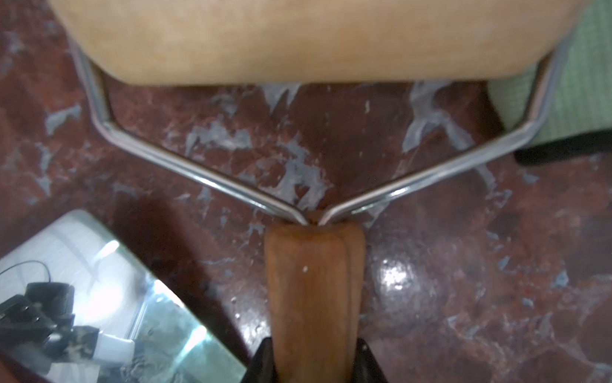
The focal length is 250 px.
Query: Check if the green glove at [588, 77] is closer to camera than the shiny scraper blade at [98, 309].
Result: yes
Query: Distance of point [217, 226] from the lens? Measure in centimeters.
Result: 9.0 centimeters
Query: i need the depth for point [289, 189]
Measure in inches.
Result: 3.4 inches
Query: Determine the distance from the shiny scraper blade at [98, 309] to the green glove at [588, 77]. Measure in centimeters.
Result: 15.2 centimeters
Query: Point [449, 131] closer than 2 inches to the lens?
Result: no
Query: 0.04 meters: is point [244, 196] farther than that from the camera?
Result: yes
